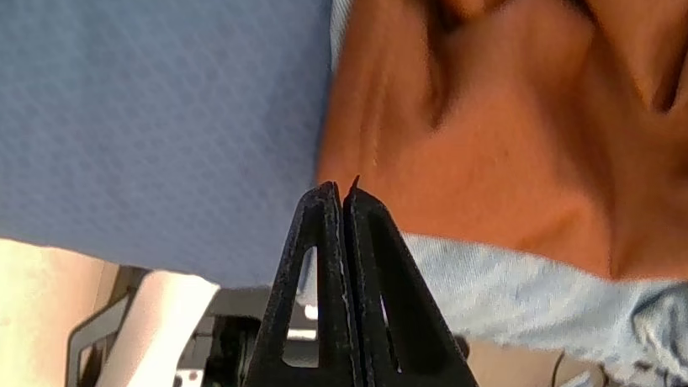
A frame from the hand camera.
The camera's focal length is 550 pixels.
Distance of the point at (97, 344) from camera < 450 millimeters? True or false?

False

Please tell me the depth of the point at (677, 108) as seen from the camera.

247 millimeters

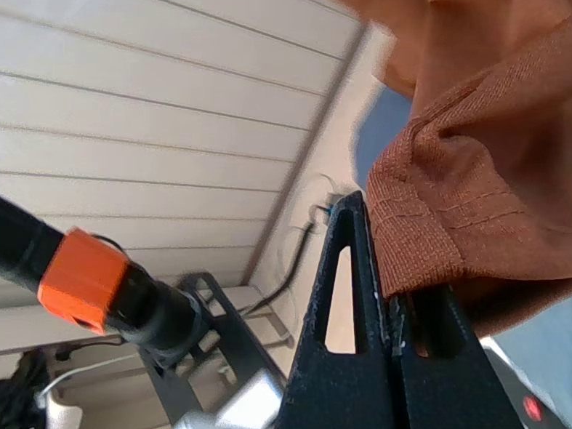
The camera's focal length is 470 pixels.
Distance of the point at (208, 120) from camera < 1900 millimeters? True or false?

True

Please tell me the depth of the point at (294, 138) as seen from the camera.

1586 millimeters

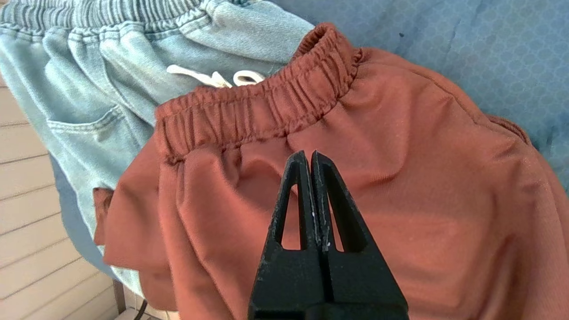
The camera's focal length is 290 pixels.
Distance of the point at (109, 167) from camera < 200 millimeters? True or false?

False

Please tell me the depth of the point at (500, 215) as seen from the camera.

185 millimeters

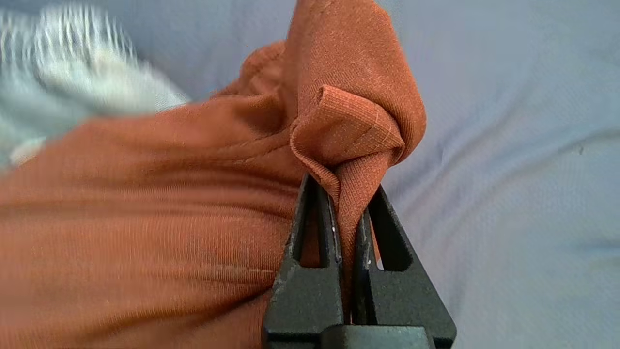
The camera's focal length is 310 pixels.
Distance of the point at (444, 190) from camera < 500 millimeters? True or false?

True

Please tell me the depth of the point at (240, 19) as seen from the camera.

273 millimeters

